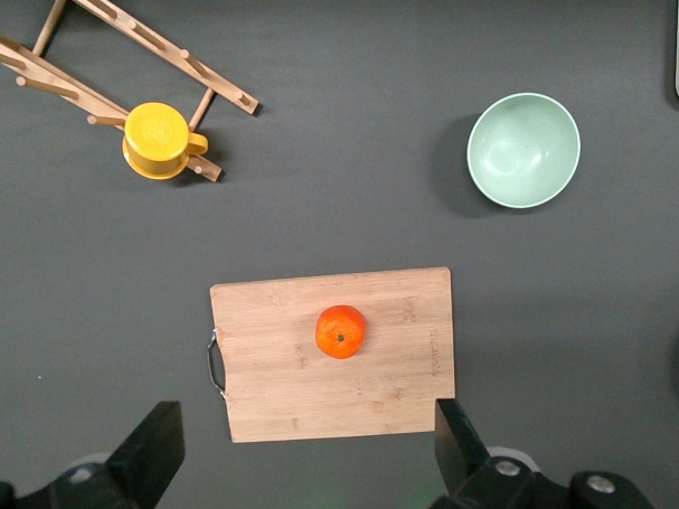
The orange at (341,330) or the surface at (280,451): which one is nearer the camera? The orange at (341,330)
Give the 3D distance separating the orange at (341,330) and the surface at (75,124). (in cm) About 45.0 centimetres
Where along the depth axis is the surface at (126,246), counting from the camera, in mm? About 603 millimetres
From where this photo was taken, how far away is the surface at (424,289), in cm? About 58.7 centimetres
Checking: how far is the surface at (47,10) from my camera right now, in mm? About 559 millimetres
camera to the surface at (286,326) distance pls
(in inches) About 23.7 inches
